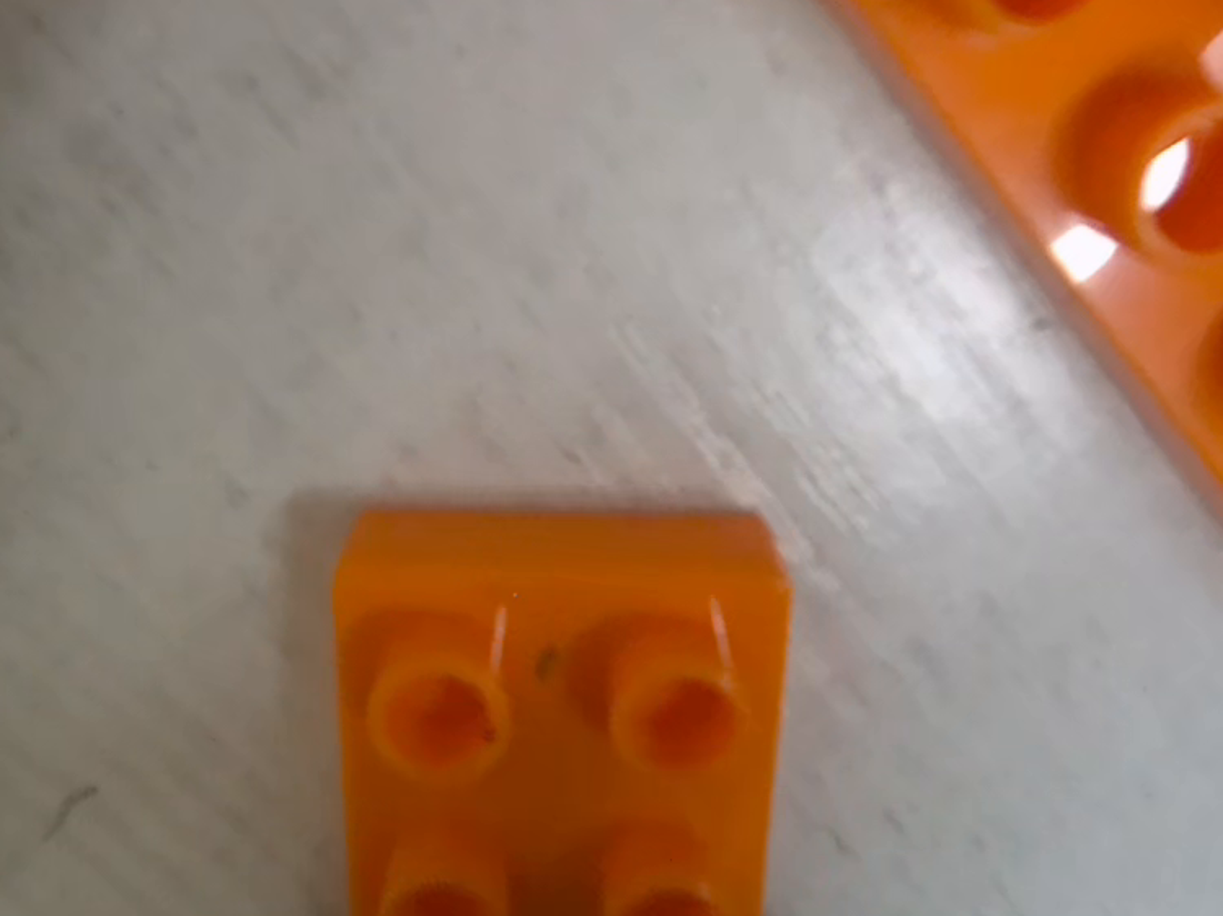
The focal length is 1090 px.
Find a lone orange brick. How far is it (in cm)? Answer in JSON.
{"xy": [558, 763], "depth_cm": 7.8}
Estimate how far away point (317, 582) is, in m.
0.083
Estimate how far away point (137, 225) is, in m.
0.074
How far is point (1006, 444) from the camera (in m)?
0.079
